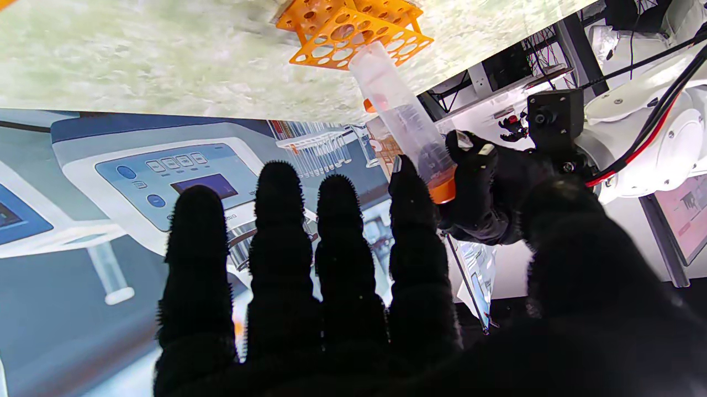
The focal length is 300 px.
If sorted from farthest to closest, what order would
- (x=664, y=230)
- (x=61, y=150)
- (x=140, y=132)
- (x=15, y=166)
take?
1. (x=664, y=230)
2. (x=140, y=132)
3. (x=61, y=150)
4. (x=15, y=166)

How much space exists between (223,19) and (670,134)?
440mm

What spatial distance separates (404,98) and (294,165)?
79.9 cm

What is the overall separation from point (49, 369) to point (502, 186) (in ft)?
1.872

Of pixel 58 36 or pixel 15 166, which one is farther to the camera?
pixel 15 166

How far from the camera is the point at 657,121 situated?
24.0 cm

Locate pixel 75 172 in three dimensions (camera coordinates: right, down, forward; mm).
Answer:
(-450, -44, 486)

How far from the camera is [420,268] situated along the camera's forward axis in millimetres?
105

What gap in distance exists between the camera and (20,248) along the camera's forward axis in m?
0.401

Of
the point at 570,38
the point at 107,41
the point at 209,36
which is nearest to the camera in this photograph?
the point at 107,41

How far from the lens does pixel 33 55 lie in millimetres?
283

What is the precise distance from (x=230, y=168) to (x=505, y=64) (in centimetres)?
227.0

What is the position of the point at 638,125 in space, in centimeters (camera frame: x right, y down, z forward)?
(25.2, -6.5, 26.1)

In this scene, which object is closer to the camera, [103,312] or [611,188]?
[611,188]

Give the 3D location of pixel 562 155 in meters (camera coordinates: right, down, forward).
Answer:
(0.182, -0.038, 0.260)

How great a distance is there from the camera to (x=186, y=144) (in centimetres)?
67.2

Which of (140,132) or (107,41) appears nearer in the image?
(107,41)

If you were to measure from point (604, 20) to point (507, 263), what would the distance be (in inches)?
91.13

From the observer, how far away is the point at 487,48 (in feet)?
2.420

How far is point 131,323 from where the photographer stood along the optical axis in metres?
0.466

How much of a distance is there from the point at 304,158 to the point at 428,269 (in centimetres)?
96.7

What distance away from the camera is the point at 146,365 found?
0.459 meters

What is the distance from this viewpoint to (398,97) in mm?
213
